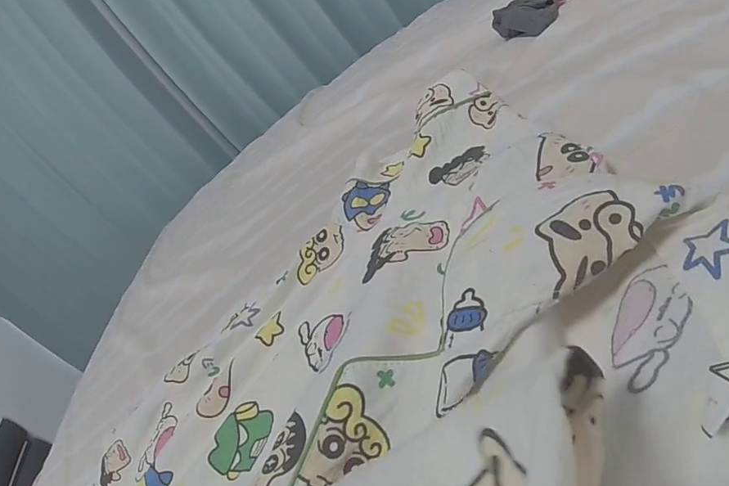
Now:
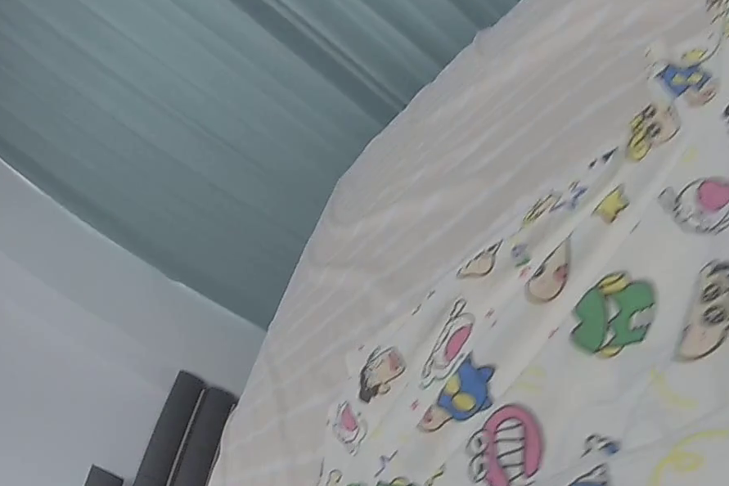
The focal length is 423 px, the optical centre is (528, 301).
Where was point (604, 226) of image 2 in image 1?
[261, 350]
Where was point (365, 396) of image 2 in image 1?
[104, 481]
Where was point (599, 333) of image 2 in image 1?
[230, 456]
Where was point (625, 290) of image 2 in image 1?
[254, 419]
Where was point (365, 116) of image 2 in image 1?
[202, 163]
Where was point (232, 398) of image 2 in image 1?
[45, 456]
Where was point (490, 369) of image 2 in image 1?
[169, 474]
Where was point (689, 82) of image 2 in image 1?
[368, 204]
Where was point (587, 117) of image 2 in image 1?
[308, 222]
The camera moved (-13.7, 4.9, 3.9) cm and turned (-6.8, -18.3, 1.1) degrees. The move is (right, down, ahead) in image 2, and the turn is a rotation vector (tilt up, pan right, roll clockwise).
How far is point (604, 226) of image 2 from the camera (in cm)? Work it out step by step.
Match in image 1: (261, 350)
Lens distortion: too large to triangulate
Depth ≈ 26.0 cm
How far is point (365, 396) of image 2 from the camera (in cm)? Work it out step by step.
Match in image 1: (104, 481)
Lens distortion: too large to triangulate
Depth ≈ 35.0 cm
